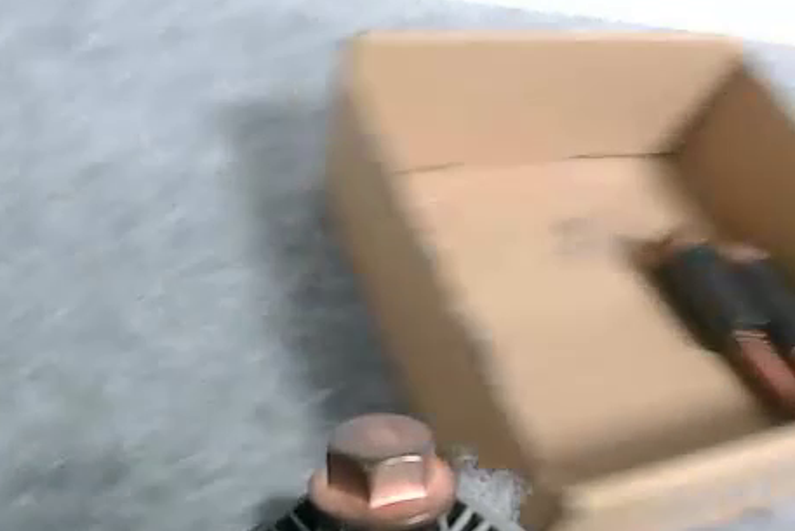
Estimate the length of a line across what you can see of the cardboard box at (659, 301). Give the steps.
Real size ≈ 15.5 cm
Edges: (544, 33), (748, 508)
Size in pixels = √((748 − 544)² + (508 − 33)²) = 517 px
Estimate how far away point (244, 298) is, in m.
0.228
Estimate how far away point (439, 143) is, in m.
0.265
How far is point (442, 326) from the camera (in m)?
0.193
